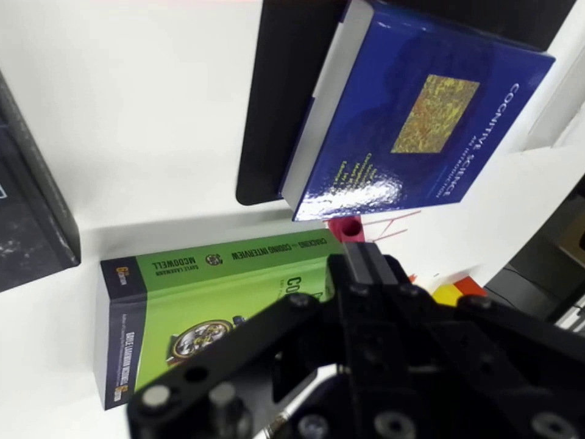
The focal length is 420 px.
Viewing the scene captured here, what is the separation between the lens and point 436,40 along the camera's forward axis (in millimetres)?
326

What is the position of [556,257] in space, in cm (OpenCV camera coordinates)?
(177.7, 25.7, 288.2)

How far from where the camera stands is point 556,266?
2.84m

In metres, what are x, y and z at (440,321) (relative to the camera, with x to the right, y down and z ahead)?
(0.039, 0.027, 0.113)

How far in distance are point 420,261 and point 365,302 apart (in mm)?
621

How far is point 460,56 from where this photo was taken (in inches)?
13.79

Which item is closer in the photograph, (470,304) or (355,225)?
(470,304)

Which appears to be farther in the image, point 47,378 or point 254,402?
point 47,378

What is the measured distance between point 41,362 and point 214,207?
0.757ft

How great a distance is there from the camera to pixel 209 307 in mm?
396

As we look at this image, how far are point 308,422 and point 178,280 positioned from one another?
1.002 feet

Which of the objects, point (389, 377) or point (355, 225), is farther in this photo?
point (355, 225)

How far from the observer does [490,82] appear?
1.301 feet

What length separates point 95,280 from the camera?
36.5 centimetres

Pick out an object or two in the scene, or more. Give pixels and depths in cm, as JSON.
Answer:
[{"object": "tabletop", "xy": [169, 122], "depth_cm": 30.1}, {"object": "black mat", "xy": [275, 110], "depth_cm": 34.0}, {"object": "blue book", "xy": [413, 134], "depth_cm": 38.7}, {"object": "green book", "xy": [236, 289], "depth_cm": 40.1}]

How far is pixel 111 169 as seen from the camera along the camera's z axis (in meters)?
0.30

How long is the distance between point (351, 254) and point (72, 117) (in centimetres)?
21.3

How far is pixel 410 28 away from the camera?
306 mm
